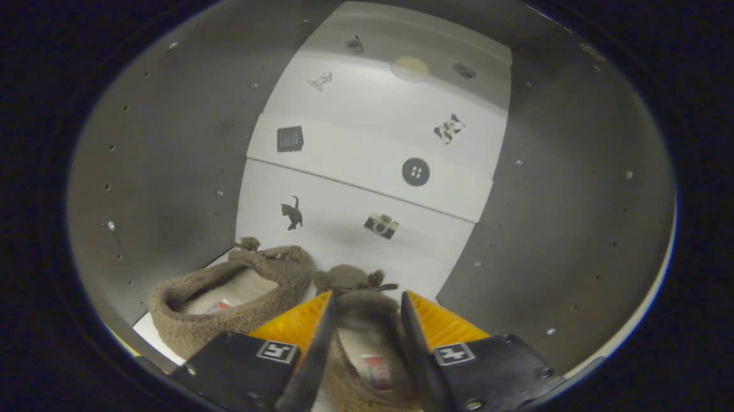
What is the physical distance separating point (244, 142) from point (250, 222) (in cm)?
13.0

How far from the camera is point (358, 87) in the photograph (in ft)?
0.760

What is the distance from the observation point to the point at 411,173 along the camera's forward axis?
0.822 feet

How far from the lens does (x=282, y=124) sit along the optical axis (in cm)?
23.8

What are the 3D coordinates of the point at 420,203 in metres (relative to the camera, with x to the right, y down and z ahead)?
(0.067, -0.004, 0.256)

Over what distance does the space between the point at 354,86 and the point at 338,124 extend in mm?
69

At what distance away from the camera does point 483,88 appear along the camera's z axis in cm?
23.0

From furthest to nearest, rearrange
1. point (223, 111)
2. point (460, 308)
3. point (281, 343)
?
point (460, 308), point (223, 111), point (281, 343)

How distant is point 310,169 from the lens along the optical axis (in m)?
0.249

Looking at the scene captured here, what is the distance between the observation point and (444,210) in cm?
25.8

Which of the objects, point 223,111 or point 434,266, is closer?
point 223,111

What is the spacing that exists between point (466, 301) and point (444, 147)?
232 millimetres

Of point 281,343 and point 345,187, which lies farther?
point 345,187

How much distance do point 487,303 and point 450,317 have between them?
0.125 m

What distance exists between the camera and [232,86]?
0.467 ft

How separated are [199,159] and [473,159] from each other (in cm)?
33.1

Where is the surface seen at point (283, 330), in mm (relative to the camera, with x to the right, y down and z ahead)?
(-46, 77, 84)

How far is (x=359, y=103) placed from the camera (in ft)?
0.774

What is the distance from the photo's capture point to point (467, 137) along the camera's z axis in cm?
24.4

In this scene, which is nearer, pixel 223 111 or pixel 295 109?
pixel 223 111

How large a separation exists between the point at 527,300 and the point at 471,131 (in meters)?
0.250

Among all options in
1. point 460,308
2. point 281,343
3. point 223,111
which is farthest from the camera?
point 460,308

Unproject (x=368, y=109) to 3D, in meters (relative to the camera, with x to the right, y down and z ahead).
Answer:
(0.002, -0.143, 0.238)
